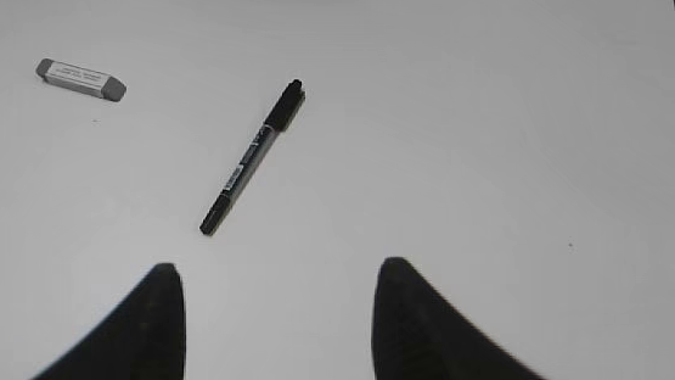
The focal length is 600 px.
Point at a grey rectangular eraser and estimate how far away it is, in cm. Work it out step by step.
Position in the image: (79, 79)
Edge pixels: (36, 68), (126, 92)
Apparent size = √((126 - 36)² + (92 - 68)²) = 93 px
Real size ≈ 6.7 cm
Depth = focal length × real size / apparent size = 600 × 6.7 / 93 = 43.2 cm
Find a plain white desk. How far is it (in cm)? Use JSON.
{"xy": [482, 132], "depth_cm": 43.4}
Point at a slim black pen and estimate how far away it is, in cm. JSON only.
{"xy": [251, 157], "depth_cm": 40.8}
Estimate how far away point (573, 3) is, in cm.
50.4
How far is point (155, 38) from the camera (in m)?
0.477
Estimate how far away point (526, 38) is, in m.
0.482
